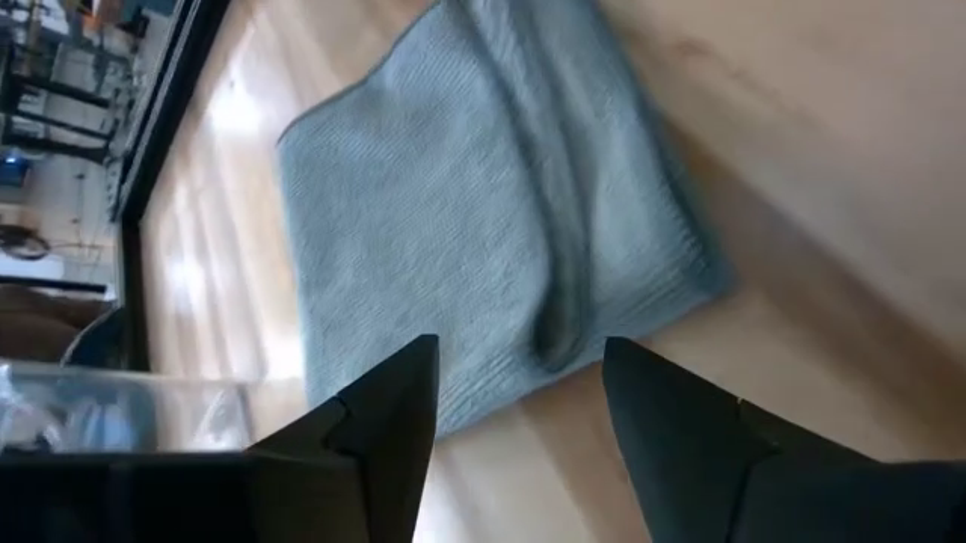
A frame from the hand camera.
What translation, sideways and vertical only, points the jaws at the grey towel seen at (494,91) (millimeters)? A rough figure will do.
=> left 8 millimetres, then up 58 millimetres
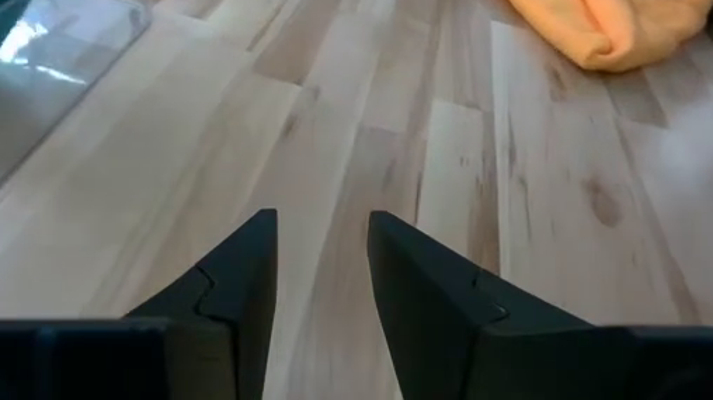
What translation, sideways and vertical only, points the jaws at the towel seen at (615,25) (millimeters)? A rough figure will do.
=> right 261 millimetres, then up 29 millimetres
